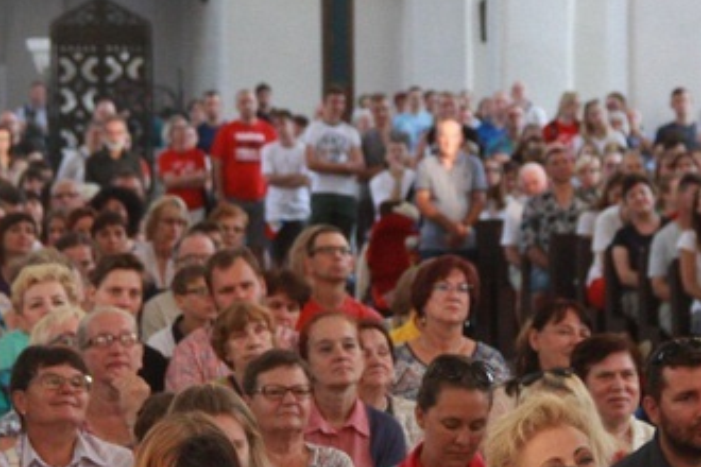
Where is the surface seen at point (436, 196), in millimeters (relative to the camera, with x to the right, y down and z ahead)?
(600, -259, 17399)

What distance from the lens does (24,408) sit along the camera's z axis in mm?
7059

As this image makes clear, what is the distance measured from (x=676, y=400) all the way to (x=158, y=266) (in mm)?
6639

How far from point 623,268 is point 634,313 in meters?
0.29

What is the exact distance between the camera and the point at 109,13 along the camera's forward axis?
3014cm

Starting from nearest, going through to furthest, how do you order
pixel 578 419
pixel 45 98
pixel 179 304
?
pixel 578 419 < pixel 179 304 < pixel 45 98

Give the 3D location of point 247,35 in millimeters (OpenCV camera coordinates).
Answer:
(-1292, -2496, 31525)

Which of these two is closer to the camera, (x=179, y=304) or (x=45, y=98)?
(x=179, y=304)

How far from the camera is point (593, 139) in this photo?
19.5m

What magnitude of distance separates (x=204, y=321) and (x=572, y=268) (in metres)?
6.16

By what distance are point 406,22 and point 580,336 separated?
890 inches

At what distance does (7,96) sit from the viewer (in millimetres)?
35788

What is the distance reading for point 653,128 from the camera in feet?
71.5

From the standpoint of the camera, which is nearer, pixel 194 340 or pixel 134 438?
pixel 134 438

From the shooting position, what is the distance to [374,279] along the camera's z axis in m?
14.9

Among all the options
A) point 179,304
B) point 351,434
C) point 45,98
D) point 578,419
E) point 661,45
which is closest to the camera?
point 578,419

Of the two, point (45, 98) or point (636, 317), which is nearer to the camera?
point (636, 317)

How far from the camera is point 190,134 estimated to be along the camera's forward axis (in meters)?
21.2

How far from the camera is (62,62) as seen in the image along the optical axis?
29.7m

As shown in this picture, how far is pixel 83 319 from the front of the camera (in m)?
8.24

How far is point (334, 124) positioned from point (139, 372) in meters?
12.6

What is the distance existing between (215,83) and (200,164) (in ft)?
39.0

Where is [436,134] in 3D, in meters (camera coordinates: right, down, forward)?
(0.68, -0.78, 19.68)
